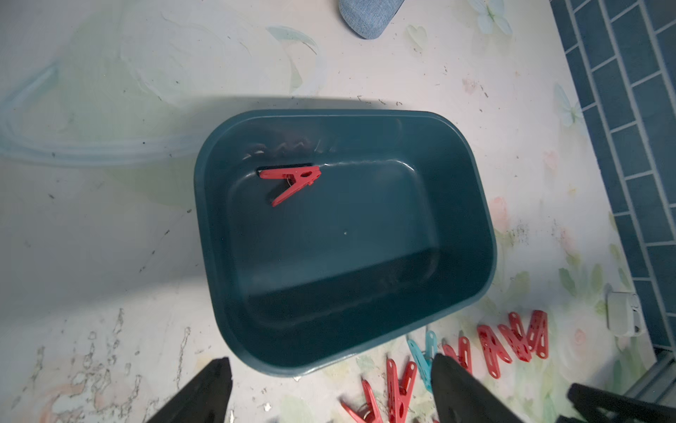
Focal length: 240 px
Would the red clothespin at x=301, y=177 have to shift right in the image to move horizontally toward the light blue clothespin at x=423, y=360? yes
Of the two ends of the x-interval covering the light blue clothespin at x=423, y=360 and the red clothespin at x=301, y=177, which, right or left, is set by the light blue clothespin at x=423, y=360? right
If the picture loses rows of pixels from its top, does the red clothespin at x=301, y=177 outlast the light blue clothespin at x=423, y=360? no
